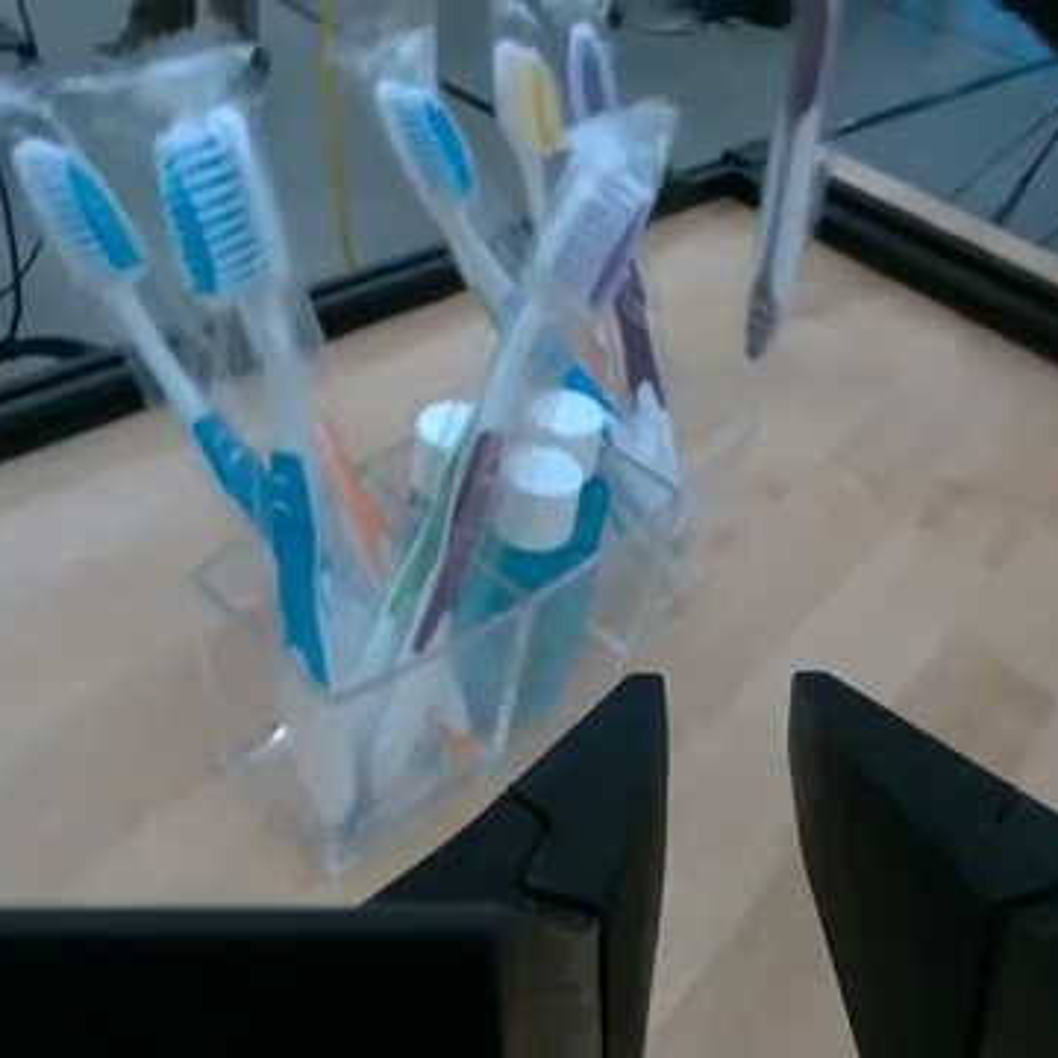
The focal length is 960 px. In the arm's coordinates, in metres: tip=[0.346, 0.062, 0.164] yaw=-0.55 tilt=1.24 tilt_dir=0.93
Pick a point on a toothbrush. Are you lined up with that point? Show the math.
Toothbrush: at (80, 216)
Where the gripper would land if lowered vertically: below the picture
Offset right in the picture ≈ -0.120 m
Offset up in the picture ≈ 0.115 m
Picture right, in the arm's axes = (cos(yaw), sin(yaw)) = (cos(-0.55), sin(-0.55)) = (0.853, -0.523)
Picture up, in the arm's axes = (-sin(yaw), cos(yaw)) = (0.523, 0.853)
Move = offset right · picture right + offset up · picture up = -0.120 · (0.853, -0.523) + 0.115 · (0.523, 0.853) = (-0.042, 0.161) m
Target = tip + move = (0.346, 0.062) + (-0.042, 0.161) = (0.304, 0.223) m
Length of the move = √((-0.042)² + 0.161²) = 0.166 m
Lined up (within 0.02 m)? 0.166 ≥ 0.02, so no
